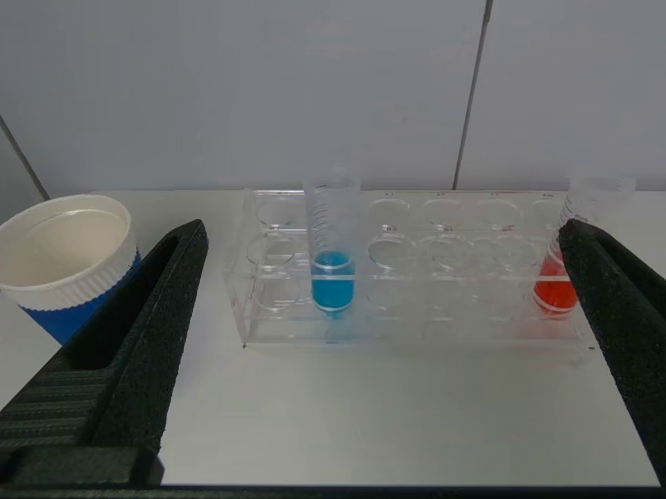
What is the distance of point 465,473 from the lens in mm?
250

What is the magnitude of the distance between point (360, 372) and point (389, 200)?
7.31 inches

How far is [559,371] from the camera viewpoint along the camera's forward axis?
11.63 inches

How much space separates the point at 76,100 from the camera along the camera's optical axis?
0.39 metres

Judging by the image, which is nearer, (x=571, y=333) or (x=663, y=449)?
(x=663, y=449)

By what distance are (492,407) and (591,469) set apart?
6.1cm

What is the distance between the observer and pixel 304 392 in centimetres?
29.2

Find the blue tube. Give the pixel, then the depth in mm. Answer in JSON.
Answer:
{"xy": [332, 277], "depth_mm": 279}

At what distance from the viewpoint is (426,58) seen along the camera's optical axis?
0.35 m

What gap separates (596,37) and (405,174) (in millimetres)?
189

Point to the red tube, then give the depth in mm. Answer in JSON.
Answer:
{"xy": [555, 291], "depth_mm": 277}

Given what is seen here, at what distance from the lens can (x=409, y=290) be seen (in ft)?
1.08

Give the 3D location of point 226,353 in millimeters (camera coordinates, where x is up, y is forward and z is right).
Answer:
(-73, 316, -74)

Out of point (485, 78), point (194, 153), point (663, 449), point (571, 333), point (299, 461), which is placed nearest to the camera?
point (663, 449)

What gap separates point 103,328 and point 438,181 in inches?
15.39

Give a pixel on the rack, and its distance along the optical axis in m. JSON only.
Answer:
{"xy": [433, 325], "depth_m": 0.325}

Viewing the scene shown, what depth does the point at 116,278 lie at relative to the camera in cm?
26.7

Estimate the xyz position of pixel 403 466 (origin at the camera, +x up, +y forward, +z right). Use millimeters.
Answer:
(-124, 255, 41)

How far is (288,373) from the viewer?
0.994 ft

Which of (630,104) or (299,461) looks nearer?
(299,461)
